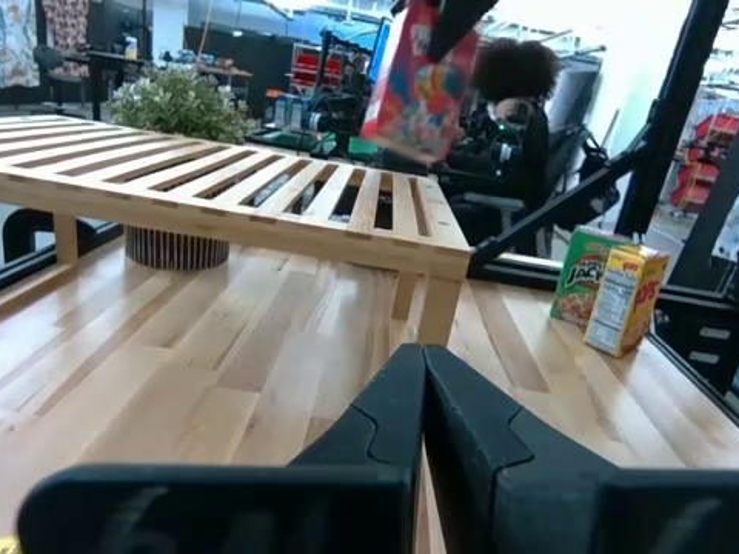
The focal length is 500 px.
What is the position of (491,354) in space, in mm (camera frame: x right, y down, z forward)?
(131, 83, 531)

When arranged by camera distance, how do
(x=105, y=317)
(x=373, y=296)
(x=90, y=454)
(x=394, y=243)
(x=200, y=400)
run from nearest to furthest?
(x=394, y=243), (x=90, y=454), (x=200, y=400), (x=105, y=317), (x=373, y=296)

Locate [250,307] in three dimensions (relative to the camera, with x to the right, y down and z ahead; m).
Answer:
(-0.131, 0.033, 0.552)

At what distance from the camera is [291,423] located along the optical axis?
37.5 centimetres

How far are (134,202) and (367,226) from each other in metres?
0.132

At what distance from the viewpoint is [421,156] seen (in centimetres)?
44.9

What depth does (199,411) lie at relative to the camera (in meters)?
0.371

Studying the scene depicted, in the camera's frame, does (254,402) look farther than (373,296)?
No

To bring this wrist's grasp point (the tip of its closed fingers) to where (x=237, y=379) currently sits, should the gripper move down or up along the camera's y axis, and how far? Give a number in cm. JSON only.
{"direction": "down", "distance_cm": 6.6}

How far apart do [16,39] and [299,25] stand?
6.039 feet

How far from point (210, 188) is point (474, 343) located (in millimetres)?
338

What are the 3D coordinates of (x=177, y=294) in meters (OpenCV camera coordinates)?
(-0.211, 0.019, 0.553)

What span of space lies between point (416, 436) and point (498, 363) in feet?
1.546

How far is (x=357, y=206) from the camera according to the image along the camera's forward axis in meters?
0.339

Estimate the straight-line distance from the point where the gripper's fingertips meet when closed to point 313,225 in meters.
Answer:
0.181

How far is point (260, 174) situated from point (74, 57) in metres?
3.825

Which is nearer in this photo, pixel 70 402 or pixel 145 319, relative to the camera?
pixel 70 402

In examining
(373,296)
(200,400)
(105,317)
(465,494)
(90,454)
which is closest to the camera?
(465,494)

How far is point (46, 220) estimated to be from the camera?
0.605m

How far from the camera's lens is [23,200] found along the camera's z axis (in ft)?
0.963

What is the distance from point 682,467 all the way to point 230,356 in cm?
39.4

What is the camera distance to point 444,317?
0.296m

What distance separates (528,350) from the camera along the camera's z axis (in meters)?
0.557

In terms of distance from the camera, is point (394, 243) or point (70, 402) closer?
point (394, 243)

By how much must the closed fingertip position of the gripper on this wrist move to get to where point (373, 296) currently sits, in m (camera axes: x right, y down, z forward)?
(-0.007, 0.004, 0.526)

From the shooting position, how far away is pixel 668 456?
405mm

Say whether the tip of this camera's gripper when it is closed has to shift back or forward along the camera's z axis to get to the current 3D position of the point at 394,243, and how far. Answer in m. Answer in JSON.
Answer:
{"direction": "forward", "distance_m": 0.169}
